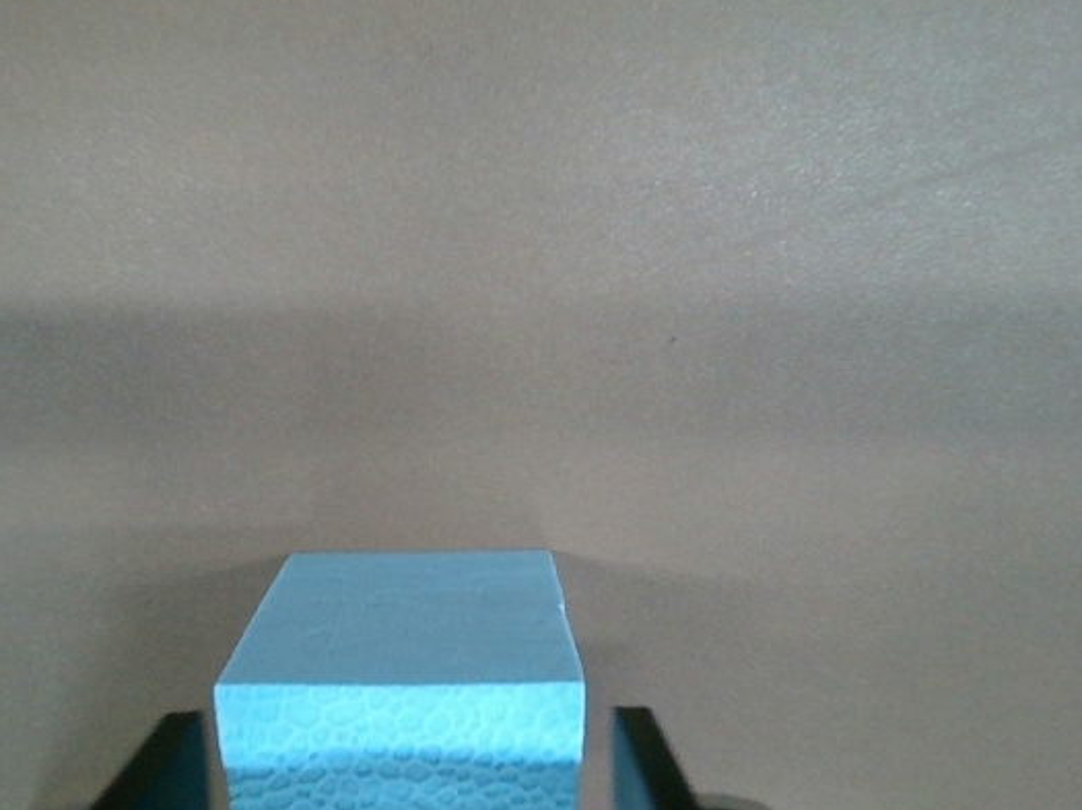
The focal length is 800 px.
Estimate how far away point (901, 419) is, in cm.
17.4
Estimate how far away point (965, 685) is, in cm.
18.5
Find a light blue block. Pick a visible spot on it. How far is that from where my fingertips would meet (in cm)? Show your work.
Where the fingertips would meet: pixel (410, 732), depth ≈ 16.4 cm
Light blue block: pixel (400, 691), depth ≈ 12.1 cm
Ahead = object depth - fingertip depth = 12.1 - 16.4 = -4.3 cm
Right of the fingertips ≈ 0.1 cm
Down from the fingertips ≈ -2.2 cm
Distance = √(ahead² + right² + down²) = √((-4.3)² + 0.1² + (-2.2)²) = 4.8 cm
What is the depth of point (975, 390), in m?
0.17
